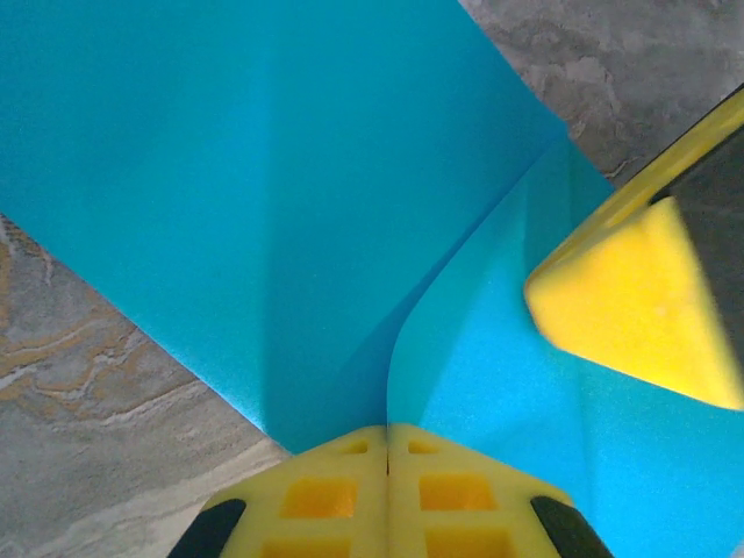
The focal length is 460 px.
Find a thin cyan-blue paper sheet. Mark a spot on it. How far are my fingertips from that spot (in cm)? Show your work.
Where the fingertips would meet: at (384, 451), depth ≈ 9.3 cm
Thin cyan-blue paper sheet: at (264, 174), depth ≈ 8.9 cm
Forward = object depth - fingertip depth = 8.9 - 9.3 = -0.4 cm
Right of the fingertips ≈ -2.3 cm
Down from the fingertips ≈ -5.5 cm
Total distance = √(forward² + right² + down²) = √((-0.4)² + (-2.3)² + (-5.5)²) = 6.0 cm
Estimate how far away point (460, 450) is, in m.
0.078
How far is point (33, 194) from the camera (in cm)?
7.7
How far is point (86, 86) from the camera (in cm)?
8.0
